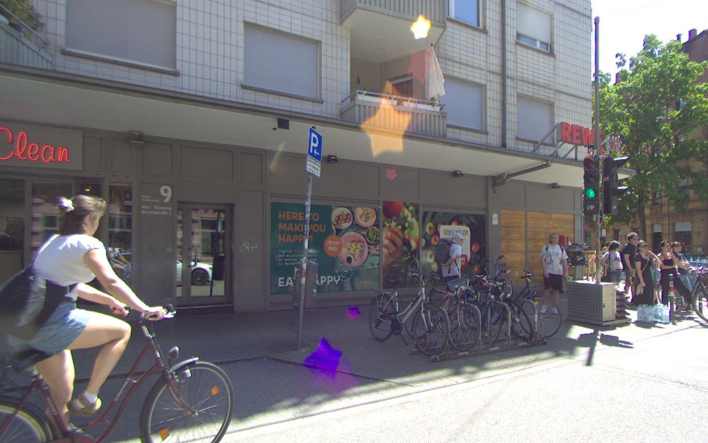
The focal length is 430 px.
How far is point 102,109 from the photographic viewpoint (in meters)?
7.29

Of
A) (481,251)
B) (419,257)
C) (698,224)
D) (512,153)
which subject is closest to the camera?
(512,153)

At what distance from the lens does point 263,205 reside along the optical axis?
30.7ft

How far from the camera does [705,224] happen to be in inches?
1298

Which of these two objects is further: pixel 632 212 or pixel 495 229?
pixel 632 212

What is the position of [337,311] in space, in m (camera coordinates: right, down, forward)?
(-0.37, 1.92, 9.42)

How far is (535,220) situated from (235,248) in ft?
30.8

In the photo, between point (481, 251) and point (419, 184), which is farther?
point (481, 251)

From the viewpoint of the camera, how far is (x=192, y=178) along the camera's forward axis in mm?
8719

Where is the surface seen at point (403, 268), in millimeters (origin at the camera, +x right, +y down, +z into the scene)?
(1289, 1148, 10954)

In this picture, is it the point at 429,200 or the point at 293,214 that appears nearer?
the point at 293,214

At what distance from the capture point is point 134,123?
7972 mm

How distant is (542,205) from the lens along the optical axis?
13.7 metres

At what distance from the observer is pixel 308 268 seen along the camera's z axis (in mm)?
6373

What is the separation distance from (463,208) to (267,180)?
5.69 m

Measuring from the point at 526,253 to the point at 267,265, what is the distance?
8.29 metres

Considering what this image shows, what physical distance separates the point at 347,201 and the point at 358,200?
0.33m

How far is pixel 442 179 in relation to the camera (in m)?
11.8

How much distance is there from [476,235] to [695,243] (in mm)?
32466

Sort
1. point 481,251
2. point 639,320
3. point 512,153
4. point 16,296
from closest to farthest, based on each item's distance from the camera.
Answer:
point 16,296
point 639,320
point 512,153
point 481,251

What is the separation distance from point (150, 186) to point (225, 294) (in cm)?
262

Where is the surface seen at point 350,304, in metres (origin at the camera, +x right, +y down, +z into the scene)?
(-0.10, 1.88, 10.04)

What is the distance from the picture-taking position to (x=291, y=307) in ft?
31.1
